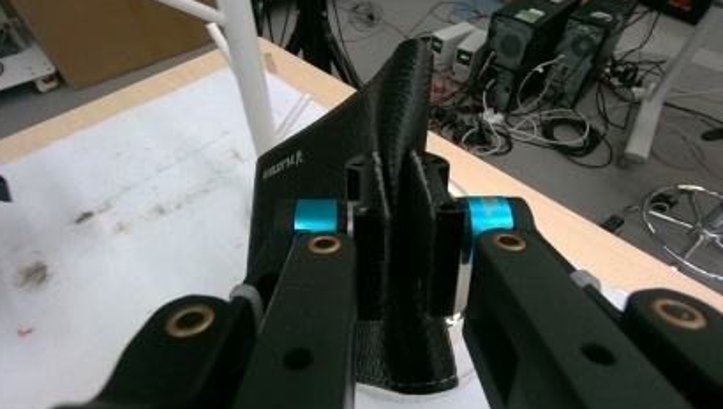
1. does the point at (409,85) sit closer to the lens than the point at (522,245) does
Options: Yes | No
No
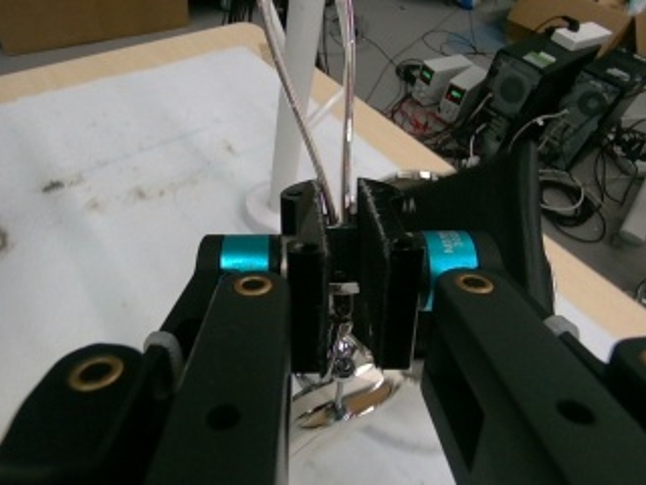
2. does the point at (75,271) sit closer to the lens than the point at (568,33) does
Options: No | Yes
Yes
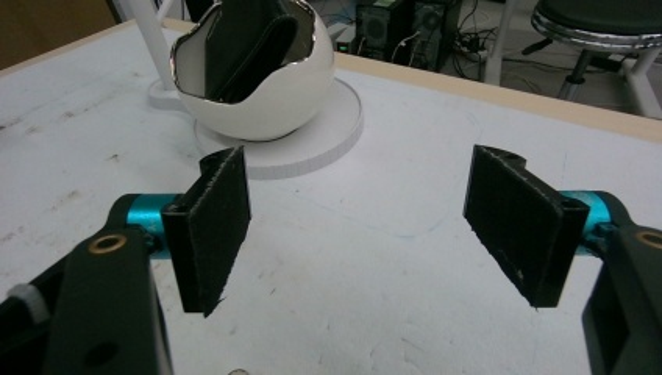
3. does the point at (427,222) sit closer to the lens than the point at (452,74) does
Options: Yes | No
Yes
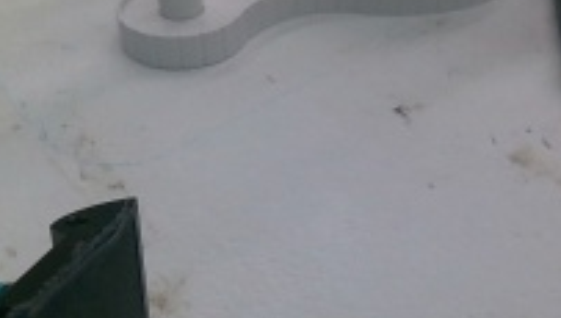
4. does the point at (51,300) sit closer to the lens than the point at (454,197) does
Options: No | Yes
Yes
